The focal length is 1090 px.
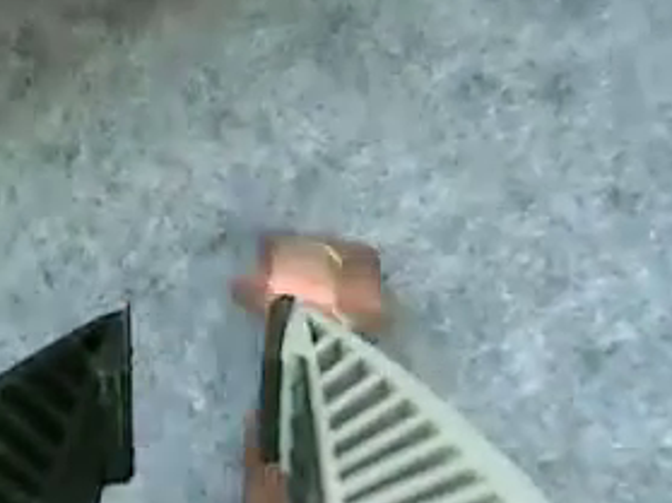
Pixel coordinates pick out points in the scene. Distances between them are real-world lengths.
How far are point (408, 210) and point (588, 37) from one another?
1.19 inches

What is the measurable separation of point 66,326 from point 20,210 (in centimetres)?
1.6

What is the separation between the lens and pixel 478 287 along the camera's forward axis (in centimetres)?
13.9

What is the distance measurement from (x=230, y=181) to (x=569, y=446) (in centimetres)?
5.2

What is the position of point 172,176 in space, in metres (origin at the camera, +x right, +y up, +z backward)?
(-0.021, 0.009, -0.137)

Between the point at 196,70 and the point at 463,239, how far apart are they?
1.55 inches

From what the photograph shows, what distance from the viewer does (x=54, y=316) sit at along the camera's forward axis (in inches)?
5.44

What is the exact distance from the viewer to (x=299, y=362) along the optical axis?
4.58 inches

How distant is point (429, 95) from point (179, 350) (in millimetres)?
45

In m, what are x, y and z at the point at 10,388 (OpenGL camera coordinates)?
(-0.033, -0.014, -0.108)

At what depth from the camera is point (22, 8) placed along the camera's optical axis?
0.135m

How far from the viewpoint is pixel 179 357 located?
139 millimetres

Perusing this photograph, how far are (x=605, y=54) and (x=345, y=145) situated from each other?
33 mm

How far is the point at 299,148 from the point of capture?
0.138 m

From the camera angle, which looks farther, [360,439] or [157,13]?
[157,13]

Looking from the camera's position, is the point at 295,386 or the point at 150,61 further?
the point at 150,61

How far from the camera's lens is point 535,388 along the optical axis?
14.0 centimetres

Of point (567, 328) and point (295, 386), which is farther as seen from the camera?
point (567, 328)

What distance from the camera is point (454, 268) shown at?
139 millimetres

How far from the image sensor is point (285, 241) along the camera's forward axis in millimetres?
136

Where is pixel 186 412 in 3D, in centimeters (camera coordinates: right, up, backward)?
(-1.9, -2.0, -13.9)
